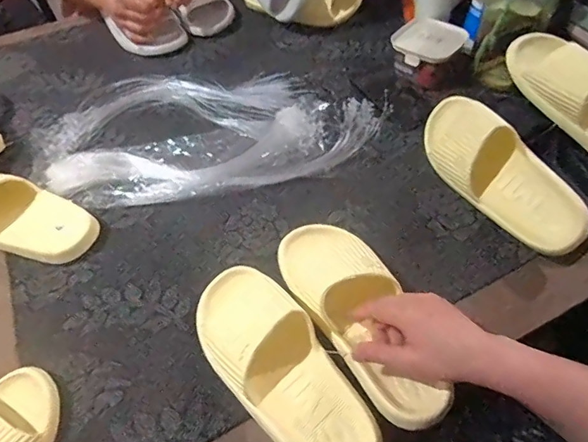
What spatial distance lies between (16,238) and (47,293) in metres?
0.09

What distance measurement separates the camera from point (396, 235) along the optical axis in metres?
0.61

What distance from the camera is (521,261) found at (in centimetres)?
55.7

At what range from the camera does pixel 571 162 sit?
0.61 metres

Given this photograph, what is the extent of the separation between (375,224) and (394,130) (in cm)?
17.7

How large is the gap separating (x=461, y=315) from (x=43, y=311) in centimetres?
48.8

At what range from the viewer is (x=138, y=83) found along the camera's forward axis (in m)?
0.82

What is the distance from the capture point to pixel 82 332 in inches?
22.30

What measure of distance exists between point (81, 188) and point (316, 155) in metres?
0.34

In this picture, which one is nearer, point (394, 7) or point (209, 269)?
point (209, 269)

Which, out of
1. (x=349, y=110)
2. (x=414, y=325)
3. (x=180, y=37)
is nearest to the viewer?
(x=414, y=325)

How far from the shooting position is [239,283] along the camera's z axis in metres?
0.56

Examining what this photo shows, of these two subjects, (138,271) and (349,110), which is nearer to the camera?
(138,271)

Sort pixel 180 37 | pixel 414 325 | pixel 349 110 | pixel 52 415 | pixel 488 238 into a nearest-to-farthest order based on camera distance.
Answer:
pixel 414 325, pixel 52 415, pixel 488 238, pixel 349 110, pixel 180 37

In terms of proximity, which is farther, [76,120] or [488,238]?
[76,120]

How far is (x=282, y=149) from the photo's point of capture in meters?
0.71

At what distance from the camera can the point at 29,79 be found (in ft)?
2.88

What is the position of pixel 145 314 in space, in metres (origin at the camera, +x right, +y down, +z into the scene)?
(-0.175, 0.111, 0.572)

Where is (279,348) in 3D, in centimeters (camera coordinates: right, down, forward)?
(-1.4, 12.8, 47.4)

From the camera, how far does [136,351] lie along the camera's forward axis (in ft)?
1.78

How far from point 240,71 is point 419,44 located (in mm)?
339

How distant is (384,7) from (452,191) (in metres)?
0.49

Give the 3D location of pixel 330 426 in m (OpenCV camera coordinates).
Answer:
(0.037, 0.202, 0.459)
